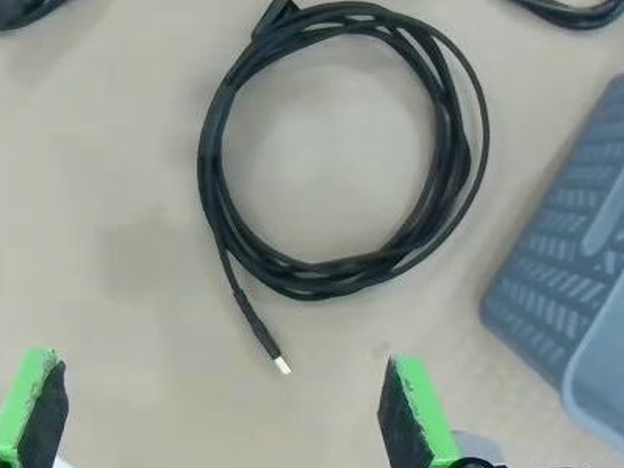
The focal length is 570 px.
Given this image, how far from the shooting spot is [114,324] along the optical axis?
0.325 metres

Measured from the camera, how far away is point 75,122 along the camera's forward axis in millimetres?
313

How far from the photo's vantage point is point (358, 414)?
0.341 metres

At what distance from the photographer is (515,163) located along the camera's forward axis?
33.8cm

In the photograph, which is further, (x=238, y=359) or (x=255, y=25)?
(x=238, y=359)

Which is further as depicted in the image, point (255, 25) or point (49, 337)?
point (49, 337)

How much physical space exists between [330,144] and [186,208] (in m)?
0.091

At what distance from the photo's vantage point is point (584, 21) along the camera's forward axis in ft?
1.068

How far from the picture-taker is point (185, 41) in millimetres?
312

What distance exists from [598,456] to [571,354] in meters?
0.214

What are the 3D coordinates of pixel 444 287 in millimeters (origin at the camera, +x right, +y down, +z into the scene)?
(82, 33, 343)

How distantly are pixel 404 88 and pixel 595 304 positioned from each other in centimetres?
16.6

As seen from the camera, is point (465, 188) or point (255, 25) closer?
point (255, 25)

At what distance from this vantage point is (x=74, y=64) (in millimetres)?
309

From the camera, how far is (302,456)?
33.9cm

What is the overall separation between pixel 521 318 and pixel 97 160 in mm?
256

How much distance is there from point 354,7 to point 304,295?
16.5 centimetres

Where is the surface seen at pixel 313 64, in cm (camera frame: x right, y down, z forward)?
(0.1, -9.7, 31.8)

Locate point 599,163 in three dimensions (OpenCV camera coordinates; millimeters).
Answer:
(166, -39, 297)

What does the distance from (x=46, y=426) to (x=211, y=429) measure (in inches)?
9.32

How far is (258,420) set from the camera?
33.5 centimetres
